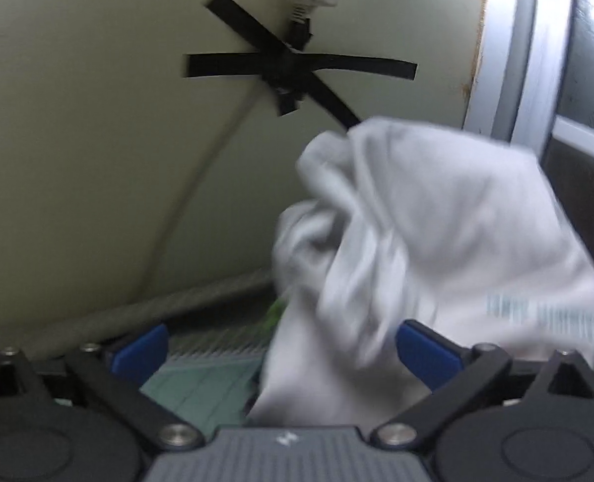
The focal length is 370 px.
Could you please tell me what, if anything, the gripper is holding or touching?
The gripper's jaws are open and don't appear to be holding anything, though it isn't clear whether they touch what is in front of them.
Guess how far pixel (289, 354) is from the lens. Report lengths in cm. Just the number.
14.7
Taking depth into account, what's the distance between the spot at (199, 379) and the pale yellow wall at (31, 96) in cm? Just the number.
26.1
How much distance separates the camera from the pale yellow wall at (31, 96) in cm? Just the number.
20.7
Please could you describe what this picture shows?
A crumpled white or pale grey cloth item with blurry bluish-green lettering sits in front of an open black gripper with blue pads, with a pale yellowish wall-like surface behind it bearing crossed strips of black tape, a green surface below, and a metallic frame at the right.
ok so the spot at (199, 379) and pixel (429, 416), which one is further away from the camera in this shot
spot at (199, 379)
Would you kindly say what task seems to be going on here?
The gripper may be about to pick up or move a piece of pale fabric, or may have just let it go, but a single photo doesn't make this certain.
